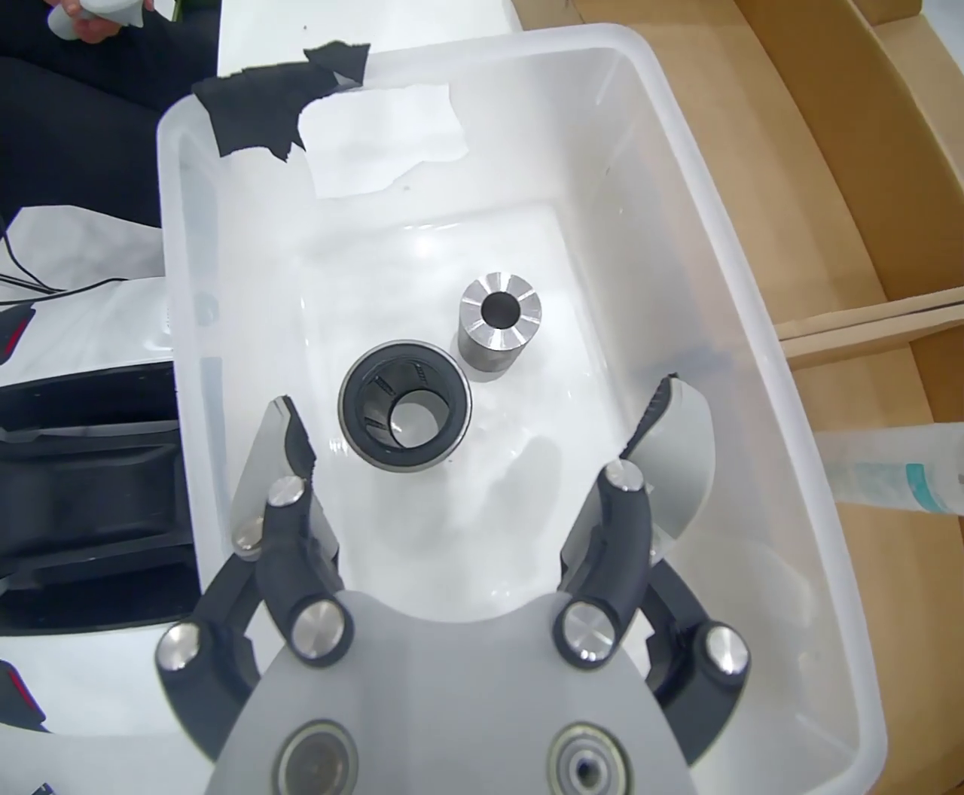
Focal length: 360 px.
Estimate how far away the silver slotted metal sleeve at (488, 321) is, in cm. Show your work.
Physical span ≈ 3.7 cm
Edge pixels: (458, 320), (540, 324)
Span in pixels = √((540 - 458)² + (324 - 320)²) = 82 px
Distance from the camera = focal length · physical span / span in pixels = 360 · 3.7 / 82 = 16.2 cm
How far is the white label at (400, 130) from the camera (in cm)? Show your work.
Physical span ≈ 6.9 cm
Edge pixels: (306, 157), (455, 115)
Span in pixels = √((455 - 306)² + (157 - 115)²) = 155 px
Distance from the camera = focal length · physical span / span in pixels = 360 · 6.9 / 155 = 16.0 cm
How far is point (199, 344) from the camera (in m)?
0.116
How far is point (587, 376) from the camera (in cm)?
21.2
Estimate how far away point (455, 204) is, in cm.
21.6
